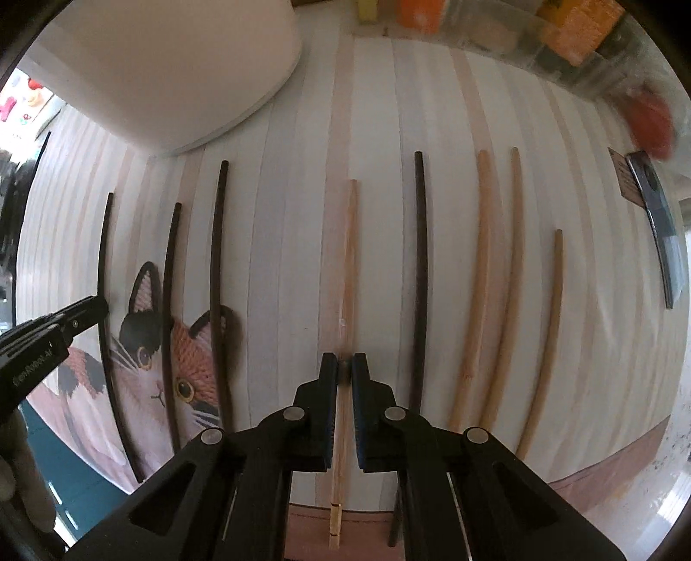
- How far is the spot at column 199, row 229 from me, looking through this camera? Round it. Write numbers in words.
- Fourteen centimetres
- between the spot at column 277, row 325 and the spot at column 305, row 459 which is further from camera
- The spot at column 277, row 325
- How far into the scene is the spot at column 440, row 336, counting from the camera? Round it. Write numbers in words.
- Thirteen centimetres
- Tell me the distance from the camera to the spot at column 268, row 321. Round it. Write numbers in words.
- Fourteen centimetres
- what is distance of the spot at column 442, row 345 to the camera
Round it. Write numbers in words.
- Thirteen centimetres
- From the viewpoint of this shot, is the spot at column 296, row 344 under 6 centimetres away?
- No
